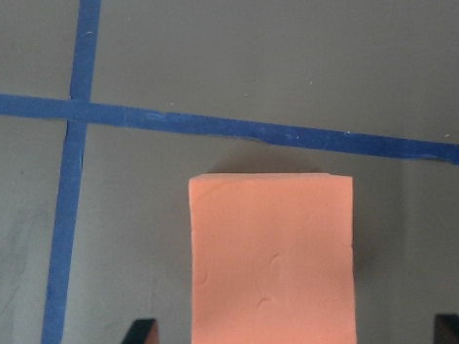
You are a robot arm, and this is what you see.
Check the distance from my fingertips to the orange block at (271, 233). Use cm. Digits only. 3.5
